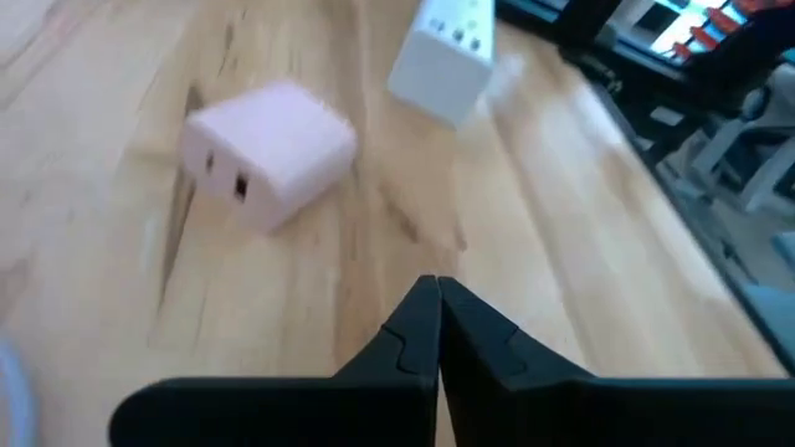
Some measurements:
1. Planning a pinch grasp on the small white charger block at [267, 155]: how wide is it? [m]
I'd estimate 0.059 metres.
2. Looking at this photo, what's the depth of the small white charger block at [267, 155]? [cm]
It's about 13.9 centimetres away.
